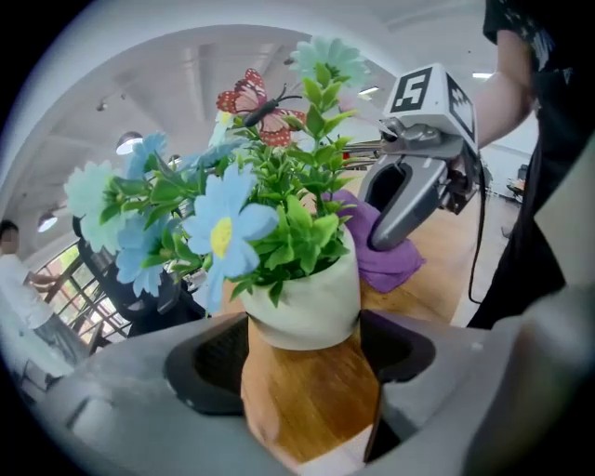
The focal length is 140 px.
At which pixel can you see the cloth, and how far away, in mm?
(386,260), 121 mm

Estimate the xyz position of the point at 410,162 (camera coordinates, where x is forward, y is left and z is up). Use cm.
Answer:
(10.3, -10.5, 7.5)

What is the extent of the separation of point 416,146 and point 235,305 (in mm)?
263

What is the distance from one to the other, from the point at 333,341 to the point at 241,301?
11.8 cm

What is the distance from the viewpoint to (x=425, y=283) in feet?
0.417

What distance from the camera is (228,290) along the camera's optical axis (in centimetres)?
18.0

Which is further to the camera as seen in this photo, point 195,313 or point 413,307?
point 195,313

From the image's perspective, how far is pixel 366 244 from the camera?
0.403 feet

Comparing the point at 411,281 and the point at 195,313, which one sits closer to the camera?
the point at 411,281

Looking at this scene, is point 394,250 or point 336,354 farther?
point 394,250

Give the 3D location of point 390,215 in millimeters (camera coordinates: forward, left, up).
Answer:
(107, -77, 22)

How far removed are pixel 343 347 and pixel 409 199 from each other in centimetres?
13.5

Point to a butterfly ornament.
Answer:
[255,98]

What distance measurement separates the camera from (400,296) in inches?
4.92

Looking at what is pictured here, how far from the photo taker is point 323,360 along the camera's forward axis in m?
0.094

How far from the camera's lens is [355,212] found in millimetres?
119

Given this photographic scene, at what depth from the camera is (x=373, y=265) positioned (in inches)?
4.91

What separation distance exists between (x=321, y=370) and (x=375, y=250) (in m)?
0.113

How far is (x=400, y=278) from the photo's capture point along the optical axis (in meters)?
0.126
